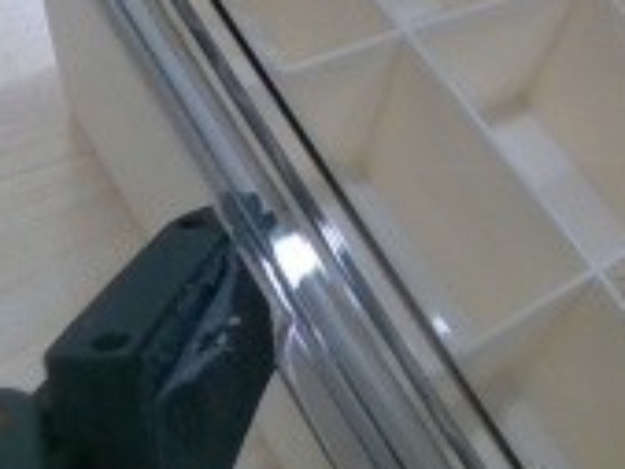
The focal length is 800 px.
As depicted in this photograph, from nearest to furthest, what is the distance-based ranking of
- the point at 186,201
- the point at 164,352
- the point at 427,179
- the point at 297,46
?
1. the point at 164,352
2. the point at 186,201
3. the point at 427,179
4. the point at 297,46

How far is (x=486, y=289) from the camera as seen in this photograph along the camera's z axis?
6.79 inches

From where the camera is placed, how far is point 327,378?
90mm

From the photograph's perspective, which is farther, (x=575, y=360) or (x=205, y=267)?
(x=575, y=360)

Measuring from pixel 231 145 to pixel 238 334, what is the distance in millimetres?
20

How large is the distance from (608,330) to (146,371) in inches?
3.96

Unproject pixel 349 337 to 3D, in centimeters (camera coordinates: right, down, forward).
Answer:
(0.4, 1.1, 8.8)

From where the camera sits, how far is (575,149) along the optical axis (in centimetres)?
21.1

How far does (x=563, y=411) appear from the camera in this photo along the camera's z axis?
162 mm

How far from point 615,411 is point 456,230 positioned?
0.166ft

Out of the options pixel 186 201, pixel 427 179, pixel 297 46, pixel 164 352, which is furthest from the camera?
pixel 297 46

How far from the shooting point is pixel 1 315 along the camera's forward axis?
17.2 centimetres

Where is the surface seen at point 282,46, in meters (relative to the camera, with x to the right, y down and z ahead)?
(-0.007, -0.048, 0.205)

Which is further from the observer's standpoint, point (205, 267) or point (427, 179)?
point (427, 179)

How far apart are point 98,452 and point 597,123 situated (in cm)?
16.7

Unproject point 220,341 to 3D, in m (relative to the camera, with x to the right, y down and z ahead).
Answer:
(-0.009, 0.010, 0.081)

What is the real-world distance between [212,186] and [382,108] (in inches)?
3.81

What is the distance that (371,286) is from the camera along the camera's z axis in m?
0.082

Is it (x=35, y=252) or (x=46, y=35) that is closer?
(x=35, y=252)

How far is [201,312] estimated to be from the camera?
0.078m

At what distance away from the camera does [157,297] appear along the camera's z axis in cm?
7.5

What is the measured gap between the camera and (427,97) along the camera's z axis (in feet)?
0.538

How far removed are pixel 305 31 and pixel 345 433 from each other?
0.126m
